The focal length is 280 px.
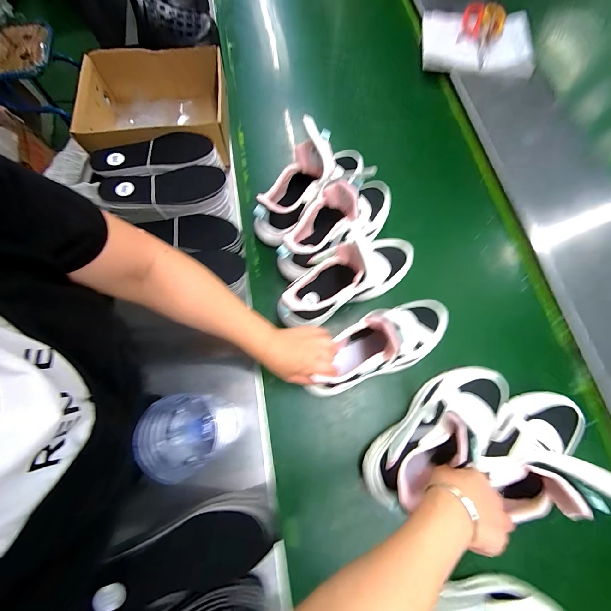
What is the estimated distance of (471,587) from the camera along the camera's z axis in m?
0.38

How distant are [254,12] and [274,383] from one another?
1.56 metres

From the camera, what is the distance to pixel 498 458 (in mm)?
370

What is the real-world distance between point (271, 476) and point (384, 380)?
242mm

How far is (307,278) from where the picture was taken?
1.482 feet

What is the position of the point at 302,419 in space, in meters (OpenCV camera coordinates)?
(-0.004, 0.194, 0.475)

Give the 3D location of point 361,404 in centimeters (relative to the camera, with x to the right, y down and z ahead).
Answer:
(9.7, 17.1, 48.0)

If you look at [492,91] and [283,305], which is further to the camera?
[492,91]

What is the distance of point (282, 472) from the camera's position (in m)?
0.45

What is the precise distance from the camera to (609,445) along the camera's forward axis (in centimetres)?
44.9

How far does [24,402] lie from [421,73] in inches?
38.71

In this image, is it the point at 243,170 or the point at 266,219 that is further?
the point at 243,170

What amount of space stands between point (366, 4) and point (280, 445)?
60.86 inches

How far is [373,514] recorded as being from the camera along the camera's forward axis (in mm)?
414

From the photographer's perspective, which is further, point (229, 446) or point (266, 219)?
point (266, 219)

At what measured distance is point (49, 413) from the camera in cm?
16.5

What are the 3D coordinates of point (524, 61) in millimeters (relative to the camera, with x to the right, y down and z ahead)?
(525, -583, 666)

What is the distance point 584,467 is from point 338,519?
315 millimetres

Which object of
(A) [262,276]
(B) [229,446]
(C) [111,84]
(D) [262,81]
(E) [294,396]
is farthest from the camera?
(D) [262,81]

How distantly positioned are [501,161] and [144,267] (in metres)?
0.81

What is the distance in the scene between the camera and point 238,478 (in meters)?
0.41

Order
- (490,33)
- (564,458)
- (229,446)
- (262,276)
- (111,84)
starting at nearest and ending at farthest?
1. (564,458)
2. (229,446)
3. (262,276)
4. (111,84)
5. (490,33)

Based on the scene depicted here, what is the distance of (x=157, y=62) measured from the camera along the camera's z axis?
596mm
